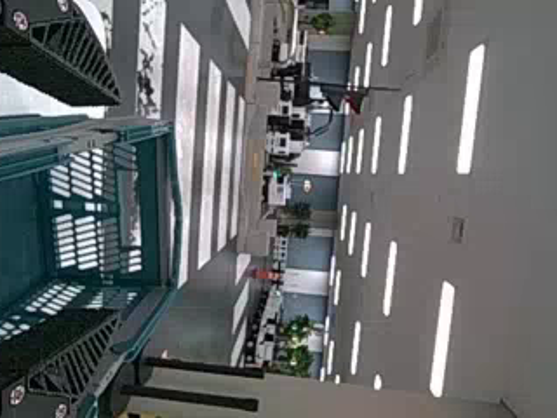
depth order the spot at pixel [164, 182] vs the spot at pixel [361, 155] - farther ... spot at pixel [361, 155]
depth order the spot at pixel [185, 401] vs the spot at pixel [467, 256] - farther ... spot at pixel [467, 256]
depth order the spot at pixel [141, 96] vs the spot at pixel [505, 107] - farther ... spot at pixel [505, 107]
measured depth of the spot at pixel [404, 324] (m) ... 5.5
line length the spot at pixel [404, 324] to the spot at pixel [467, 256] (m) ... 2.1
